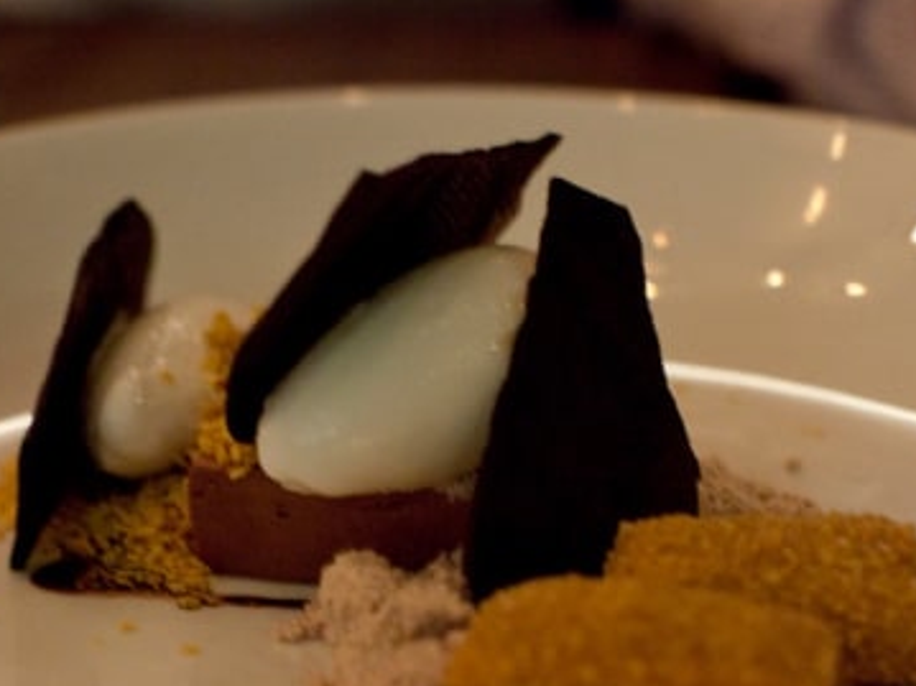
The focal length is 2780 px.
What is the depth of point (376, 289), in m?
0.431
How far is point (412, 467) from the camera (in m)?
0.426
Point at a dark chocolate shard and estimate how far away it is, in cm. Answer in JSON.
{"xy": [577, 409], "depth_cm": 40.9}
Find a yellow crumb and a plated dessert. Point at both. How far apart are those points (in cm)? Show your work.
Yellow crumb: pixel (634, 666), depth ≈ 34.0 cm
Plated dessert: pixel (452, 480), depth ≈ 42.9 cm
Offset in the image plane ≈ 3.1 cm
Depth offset = 42.9 - 34.0 = 8.9 cm
Distance = √(offset in the image plane² + depth offset²) = √(3.1² + 8.9²) = 9.4 cm
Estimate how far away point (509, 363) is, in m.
0.415
